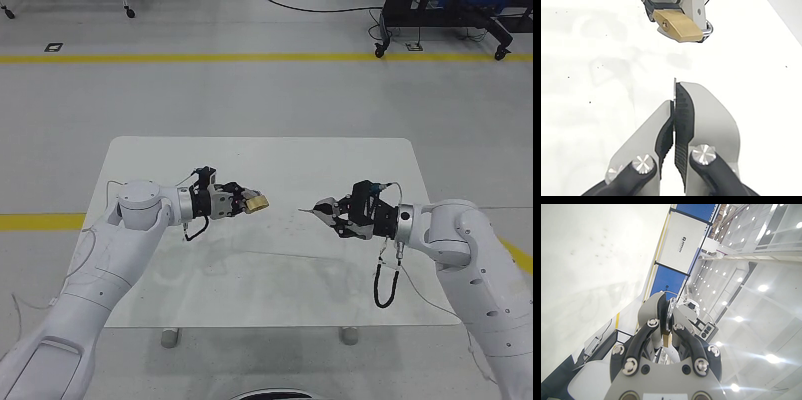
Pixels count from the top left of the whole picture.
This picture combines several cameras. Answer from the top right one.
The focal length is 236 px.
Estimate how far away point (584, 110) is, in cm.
38.2
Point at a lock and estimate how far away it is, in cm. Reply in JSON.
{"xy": [677, 25], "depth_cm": 22.5}
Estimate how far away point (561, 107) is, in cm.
38.1
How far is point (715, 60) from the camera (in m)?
0.477
